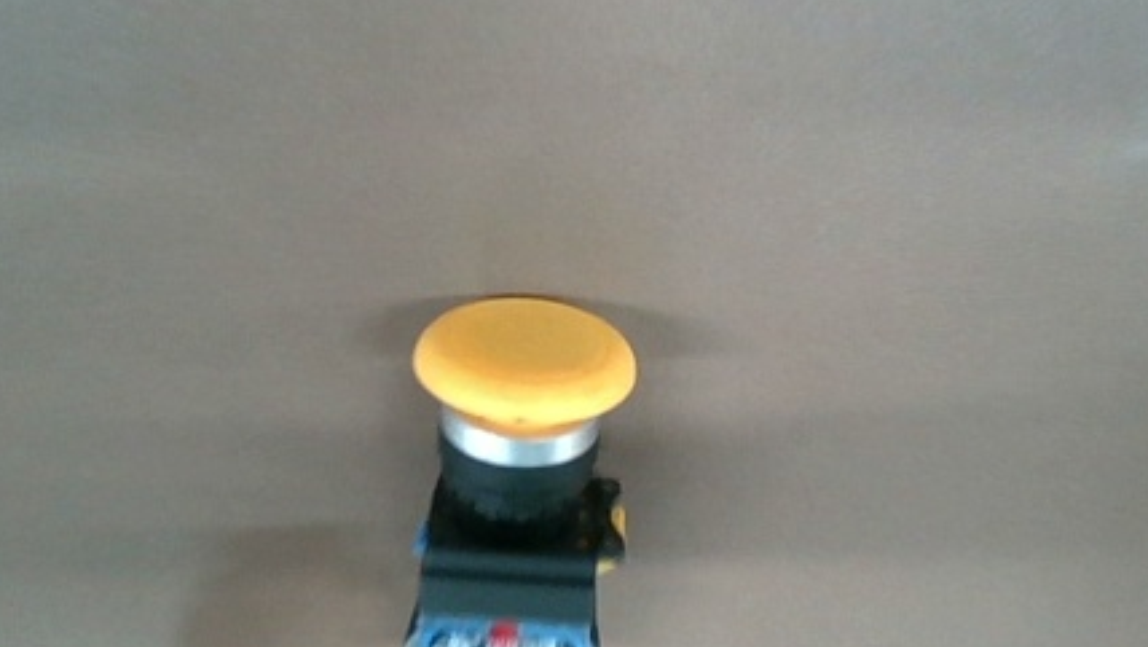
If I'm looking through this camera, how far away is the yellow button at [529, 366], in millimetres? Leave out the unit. 179
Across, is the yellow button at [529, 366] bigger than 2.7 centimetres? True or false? true
